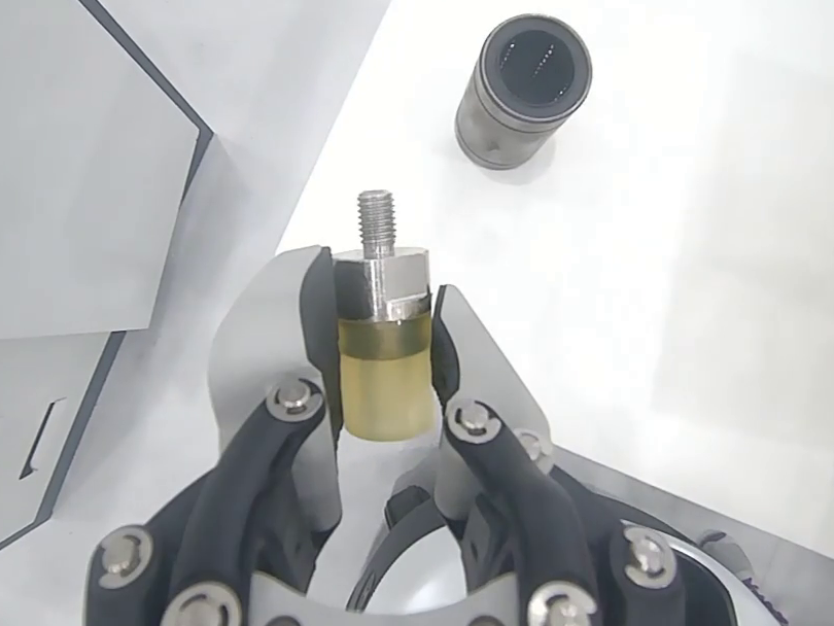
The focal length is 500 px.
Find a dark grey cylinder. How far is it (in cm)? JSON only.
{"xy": [529, 79], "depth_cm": 21.9}
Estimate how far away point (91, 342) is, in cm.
77.3
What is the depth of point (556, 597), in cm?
6.2
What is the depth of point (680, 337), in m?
0.284
